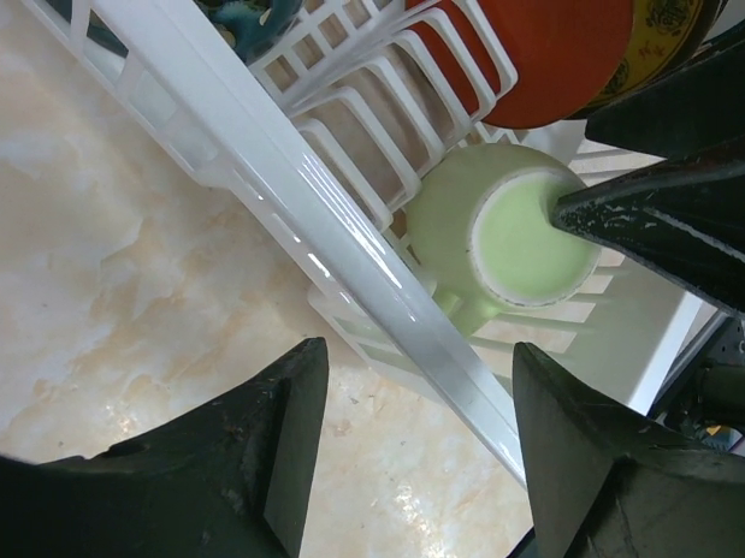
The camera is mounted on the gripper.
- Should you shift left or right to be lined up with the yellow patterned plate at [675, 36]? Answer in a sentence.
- Relative to my fingers, the yellow patterned plate at [675, 36] is on my right.
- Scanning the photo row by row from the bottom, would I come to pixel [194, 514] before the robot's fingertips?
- Yes.
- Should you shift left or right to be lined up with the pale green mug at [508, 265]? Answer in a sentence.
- Relative to my fingers, the pale green mug at [508, 265] is on my right.
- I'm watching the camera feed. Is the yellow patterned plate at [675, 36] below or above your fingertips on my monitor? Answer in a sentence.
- In the image, the yellow patterned plate at [675, 36] is above the fingertips.
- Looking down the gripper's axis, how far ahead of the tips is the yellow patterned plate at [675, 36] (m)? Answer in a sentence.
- Projected onto the approach axis, the distance from the fingertips to the yellow patterned plate at [675, 36] comes to 0.189 m.
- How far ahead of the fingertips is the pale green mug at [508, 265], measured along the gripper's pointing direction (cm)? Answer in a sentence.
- The fingertips would draw even with the pale green mug at [508, 265] after a forward move of 5.9 cm.
